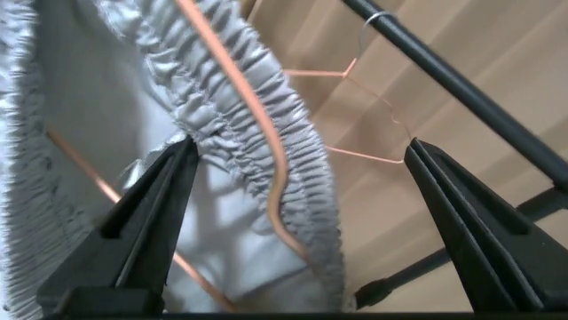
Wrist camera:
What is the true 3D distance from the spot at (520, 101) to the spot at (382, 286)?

around 33.7 centimetres

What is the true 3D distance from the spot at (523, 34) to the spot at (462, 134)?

around 16.1 centimetres

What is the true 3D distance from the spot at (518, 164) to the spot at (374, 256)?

around 36.0 centimetres

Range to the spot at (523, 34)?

around 36.3 centimetres

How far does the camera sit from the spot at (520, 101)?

around 40.3 centimetres

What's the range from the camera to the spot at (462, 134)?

around 47.3 centimetres

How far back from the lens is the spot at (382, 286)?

around 45.3 centimetres

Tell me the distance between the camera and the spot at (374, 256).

around 68.9 centimetres

